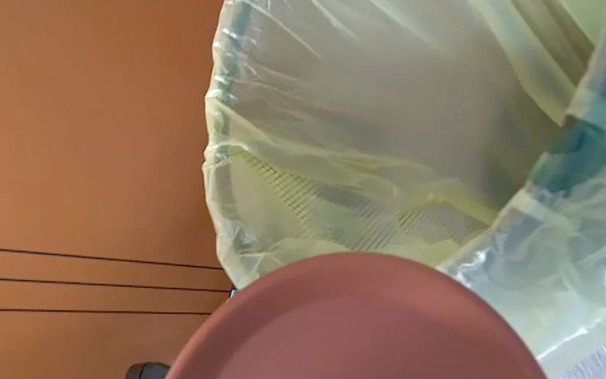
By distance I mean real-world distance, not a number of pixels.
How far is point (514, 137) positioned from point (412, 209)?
102 mm

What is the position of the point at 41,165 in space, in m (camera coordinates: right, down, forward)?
(-0.306, -0.027, 0.629)

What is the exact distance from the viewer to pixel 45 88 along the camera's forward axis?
1.994 feet

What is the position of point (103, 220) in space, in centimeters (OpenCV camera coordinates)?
(-25.7, 3.8, 68.6)

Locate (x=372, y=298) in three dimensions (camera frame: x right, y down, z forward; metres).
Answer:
(0.013, 0.018, 0.086)

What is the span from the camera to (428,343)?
0.08 metres

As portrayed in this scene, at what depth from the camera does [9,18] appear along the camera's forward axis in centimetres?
57.2

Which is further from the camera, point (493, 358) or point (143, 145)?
point (143, 145)

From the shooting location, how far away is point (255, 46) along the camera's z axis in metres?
0.31

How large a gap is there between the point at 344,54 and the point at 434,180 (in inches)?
4.36

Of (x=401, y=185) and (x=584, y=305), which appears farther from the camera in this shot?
(x=401, y=185)

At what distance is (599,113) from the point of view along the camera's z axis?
0.395 feet

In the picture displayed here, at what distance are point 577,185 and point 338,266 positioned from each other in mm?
79

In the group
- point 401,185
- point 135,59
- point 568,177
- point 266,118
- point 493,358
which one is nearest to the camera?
point 493,358

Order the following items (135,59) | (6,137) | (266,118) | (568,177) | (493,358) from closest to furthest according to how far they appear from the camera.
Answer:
(493,358) → (568,177) → (266,118) → (6,137) → (135,59)

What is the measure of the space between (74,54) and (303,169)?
42.5 cm

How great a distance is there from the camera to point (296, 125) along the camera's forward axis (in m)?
0.31

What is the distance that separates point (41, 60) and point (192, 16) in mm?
183

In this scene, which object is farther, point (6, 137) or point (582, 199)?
point (6, 137)

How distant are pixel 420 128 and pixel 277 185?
4.71 inches

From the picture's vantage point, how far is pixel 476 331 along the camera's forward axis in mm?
83

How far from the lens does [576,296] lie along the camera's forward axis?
0.14 m

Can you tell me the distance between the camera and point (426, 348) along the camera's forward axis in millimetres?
84
